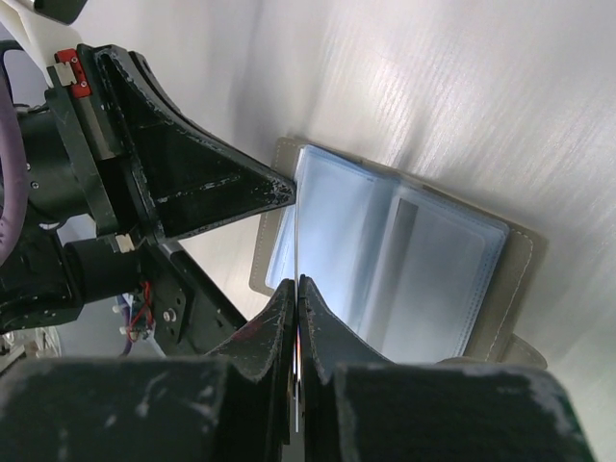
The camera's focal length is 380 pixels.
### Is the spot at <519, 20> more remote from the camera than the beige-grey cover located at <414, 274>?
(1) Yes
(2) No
(2) No

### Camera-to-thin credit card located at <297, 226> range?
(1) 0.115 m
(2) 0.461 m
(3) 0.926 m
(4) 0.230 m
(4) 0.230 m

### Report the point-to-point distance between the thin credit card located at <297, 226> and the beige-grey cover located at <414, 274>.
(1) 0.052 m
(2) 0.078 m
(2) 0.078 m

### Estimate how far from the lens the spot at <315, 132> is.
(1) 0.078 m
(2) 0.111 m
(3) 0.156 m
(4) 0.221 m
(4) 0.221 m

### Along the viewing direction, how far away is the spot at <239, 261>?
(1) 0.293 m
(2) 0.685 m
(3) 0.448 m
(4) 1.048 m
(1) 0.293 m

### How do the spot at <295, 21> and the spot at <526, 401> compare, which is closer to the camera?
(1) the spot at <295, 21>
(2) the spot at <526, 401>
(2) the spot at <526, 401>

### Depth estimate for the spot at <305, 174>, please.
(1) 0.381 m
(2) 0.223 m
(2) 0.223 m

